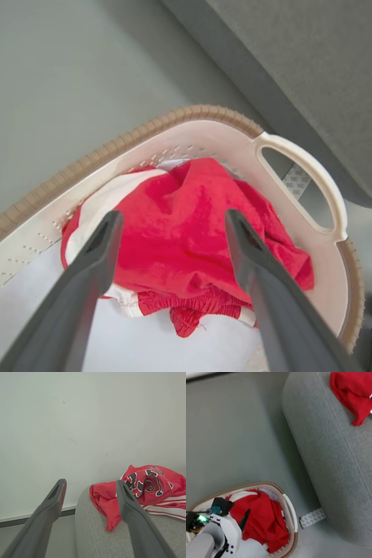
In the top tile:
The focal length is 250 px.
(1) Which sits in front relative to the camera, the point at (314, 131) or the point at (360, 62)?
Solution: The point at (360, 62)
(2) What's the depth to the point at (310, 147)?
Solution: 32.3 cm
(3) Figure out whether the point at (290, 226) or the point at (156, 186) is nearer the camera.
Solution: The point at (156, 186)
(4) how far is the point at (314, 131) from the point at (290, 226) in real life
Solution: 13.0 cm
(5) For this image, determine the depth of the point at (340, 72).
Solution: 24.7 cm
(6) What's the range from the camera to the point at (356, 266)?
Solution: 20.3 cm
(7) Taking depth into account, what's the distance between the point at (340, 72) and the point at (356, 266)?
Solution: 17.7 cm
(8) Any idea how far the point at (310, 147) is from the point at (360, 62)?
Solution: 11.1 cm
